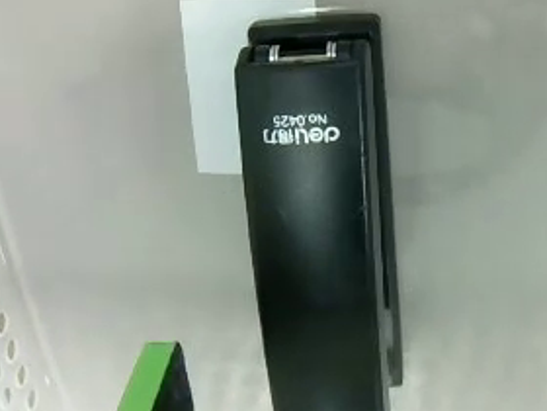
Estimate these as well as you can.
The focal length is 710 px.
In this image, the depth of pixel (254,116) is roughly 15 cm.
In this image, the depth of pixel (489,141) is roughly 18 cm.
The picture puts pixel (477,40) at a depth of 17 cm.
